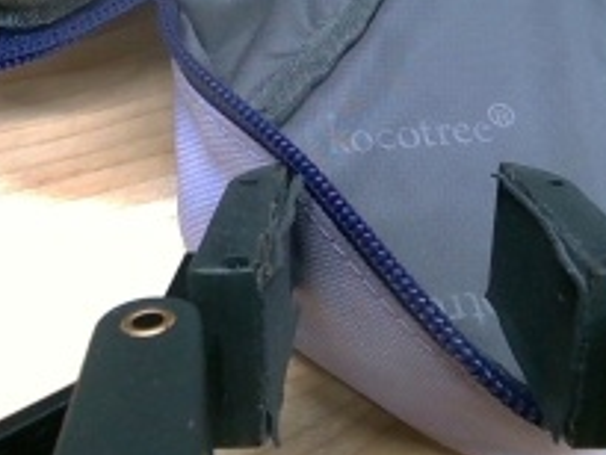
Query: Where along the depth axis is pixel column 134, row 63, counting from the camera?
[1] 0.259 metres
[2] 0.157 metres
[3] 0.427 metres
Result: [2] 0.157 metres
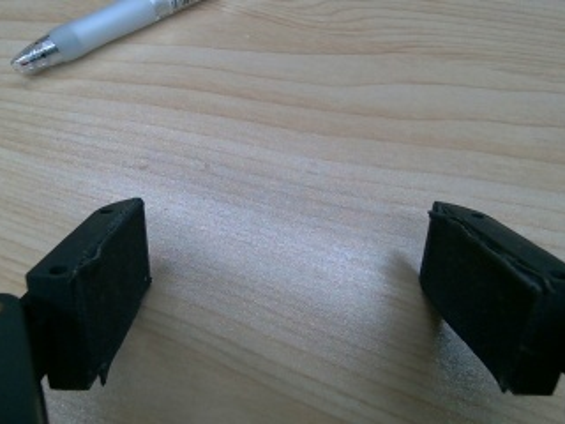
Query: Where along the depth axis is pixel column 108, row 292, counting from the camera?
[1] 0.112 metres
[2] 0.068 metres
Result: [2] 0.068 metres
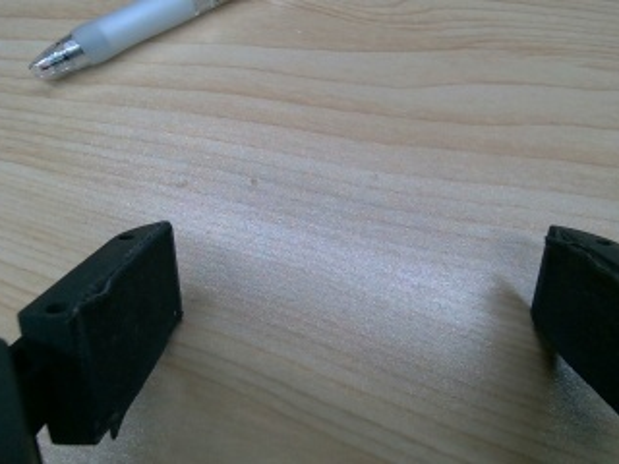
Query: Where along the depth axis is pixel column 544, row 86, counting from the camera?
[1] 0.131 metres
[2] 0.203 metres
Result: [1] 0.131 metres
